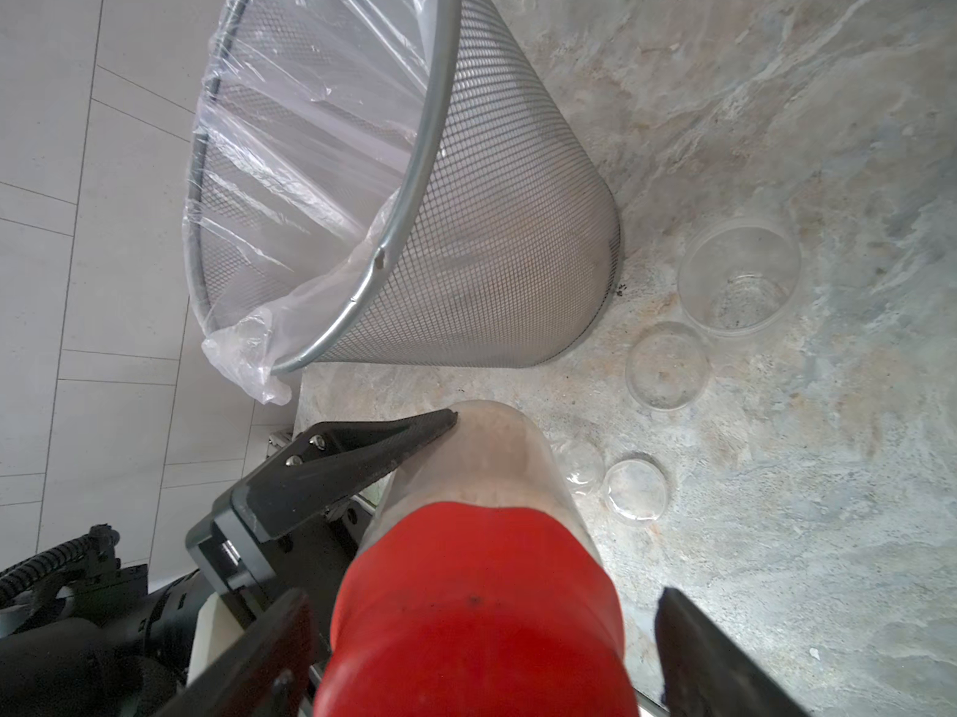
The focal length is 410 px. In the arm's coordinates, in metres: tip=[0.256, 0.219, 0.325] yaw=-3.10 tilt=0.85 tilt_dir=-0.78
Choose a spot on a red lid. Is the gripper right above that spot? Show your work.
Red lid: pixel (476, 621)
Spot straight below the gripper: (479, 607)
Offset right in the image ≈ 0.013 m
Offset up in the image ≈ 0.006 m (as if seen from straight overhead; perspective puts the point's pixel below the landing spot)
Image right, in the arm's axes = (cos(yaw), sin(yaw)) = (cos(-3.10), sin(-3.10)) = (-0.999, -0.042)
Image up, in the arm's axes = (-sin(yaw), cos(yaw)) = (0.042, -0.999)
Move = offset right × image right + offset up × image up = 0.013 × (-0.999, -0.042) + 0.006 × (0.042, -0.999) = (-0.013, -0.007) m
New position = tip + move = (0.256, 0.219) + (-0.013, -0.007) = (0.243, 0.212) m
Distance to move = √((-0.013)² + (-0.007)²) = 0.015 m
Lined up (within 0.02 m)? 0.015 < 0.02, so yes
